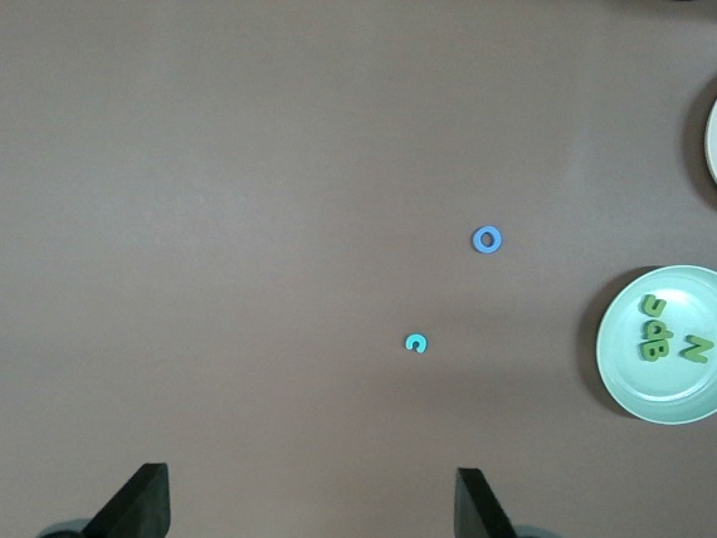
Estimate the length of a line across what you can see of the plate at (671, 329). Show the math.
Actual size ≈ 19.6 cm
Opposite edges: (669, 267), (669, 424)
Size in pixels = 424 - 267 = 157 px
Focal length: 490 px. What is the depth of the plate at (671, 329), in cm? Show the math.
Distance = focal length · actual size / size in pixels = 490 · 19.6 / 157 = 61.2 cm
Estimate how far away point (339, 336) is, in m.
0.614
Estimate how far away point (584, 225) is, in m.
0.601
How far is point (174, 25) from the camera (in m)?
0.577
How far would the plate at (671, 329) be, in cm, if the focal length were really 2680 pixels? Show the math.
Distance = focal length · actual size / size in pixels = 2680 · 19.6 / 157 = 334.6 cm
